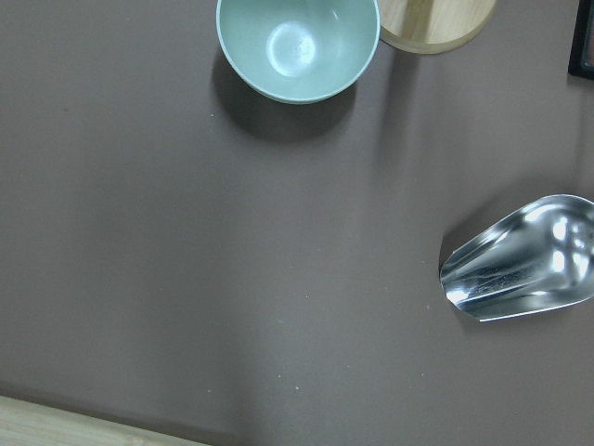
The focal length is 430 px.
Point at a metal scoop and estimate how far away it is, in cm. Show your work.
Pixel: (520, 269)
Edge pixels: (510, 213), (531, 313)
Apparent size = √((531 − 510)² + (313 − 213)²) = 102 px
Real size ≈ 9.3 cm
Depth = focal length × real size ÷ apparent size = 430 × 9.3 ÷ 102 = 39.2 cm
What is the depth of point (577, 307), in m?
0.414
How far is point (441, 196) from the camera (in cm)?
41.0
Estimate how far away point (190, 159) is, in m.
0.395
